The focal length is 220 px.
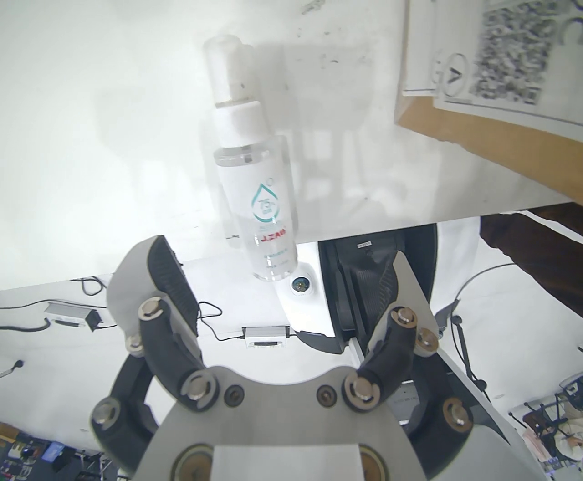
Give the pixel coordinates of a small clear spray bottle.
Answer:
[255,192]

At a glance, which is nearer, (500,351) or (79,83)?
(79,83)

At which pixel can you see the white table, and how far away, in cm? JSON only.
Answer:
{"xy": [113, 136], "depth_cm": 13.6}

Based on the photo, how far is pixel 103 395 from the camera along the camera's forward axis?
1724 millimetres

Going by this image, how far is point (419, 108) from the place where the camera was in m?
0.105

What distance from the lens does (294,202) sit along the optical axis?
0.552 ft

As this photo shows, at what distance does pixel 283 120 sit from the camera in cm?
13.5

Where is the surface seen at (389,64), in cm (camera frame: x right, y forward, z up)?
(6.0, 11.8, 10.2)

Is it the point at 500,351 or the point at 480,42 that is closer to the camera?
the point at 480,42

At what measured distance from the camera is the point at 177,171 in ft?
0.497

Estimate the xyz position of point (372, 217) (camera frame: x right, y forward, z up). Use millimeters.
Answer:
(73, 178, 20)

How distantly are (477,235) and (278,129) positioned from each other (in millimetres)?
665

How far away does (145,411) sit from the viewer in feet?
0.229

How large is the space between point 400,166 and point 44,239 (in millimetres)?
305

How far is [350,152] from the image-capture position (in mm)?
147

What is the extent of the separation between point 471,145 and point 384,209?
9.8 cm

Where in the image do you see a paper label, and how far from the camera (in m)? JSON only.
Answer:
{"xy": [482, 59], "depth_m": 0.065}

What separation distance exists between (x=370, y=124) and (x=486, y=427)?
1.669ft

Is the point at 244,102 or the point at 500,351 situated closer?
the point at 244,102

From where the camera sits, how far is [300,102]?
12.9cm
